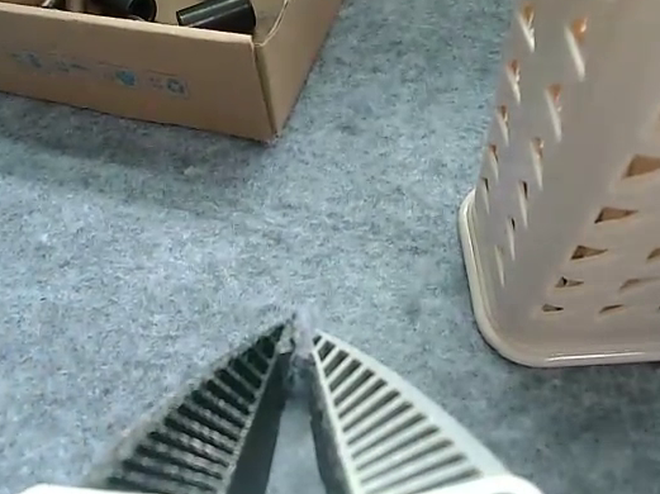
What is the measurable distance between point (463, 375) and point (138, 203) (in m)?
0.140

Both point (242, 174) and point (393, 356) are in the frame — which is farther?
point (242, 174)

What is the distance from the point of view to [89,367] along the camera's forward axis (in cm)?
19.2

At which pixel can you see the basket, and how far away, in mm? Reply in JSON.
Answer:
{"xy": [599, 169], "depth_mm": 109}

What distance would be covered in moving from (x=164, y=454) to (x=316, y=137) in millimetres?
172

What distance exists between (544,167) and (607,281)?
0.036 meters

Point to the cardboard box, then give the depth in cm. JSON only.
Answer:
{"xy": [145, 67], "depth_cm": 22.1}

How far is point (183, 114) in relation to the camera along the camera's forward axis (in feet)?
0.785

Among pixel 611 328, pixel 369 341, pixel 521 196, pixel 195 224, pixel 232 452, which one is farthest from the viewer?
pixel 195 224

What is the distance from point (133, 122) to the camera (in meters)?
0.253

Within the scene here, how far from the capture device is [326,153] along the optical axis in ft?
0.773

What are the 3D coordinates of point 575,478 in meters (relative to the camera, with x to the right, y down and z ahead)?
(0.070, 0.066, 0.165)

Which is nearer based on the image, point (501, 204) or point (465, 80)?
point (501, 204)

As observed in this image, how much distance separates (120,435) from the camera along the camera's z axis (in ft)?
0.589

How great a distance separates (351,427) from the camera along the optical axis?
0.100 m

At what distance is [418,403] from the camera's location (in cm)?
10.2

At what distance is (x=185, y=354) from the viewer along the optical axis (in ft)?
0.632

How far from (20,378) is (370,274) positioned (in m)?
0.124

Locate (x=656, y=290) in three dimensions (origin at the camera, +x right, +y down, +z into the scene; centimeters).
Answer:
(8.3, 1.1, 14.7)
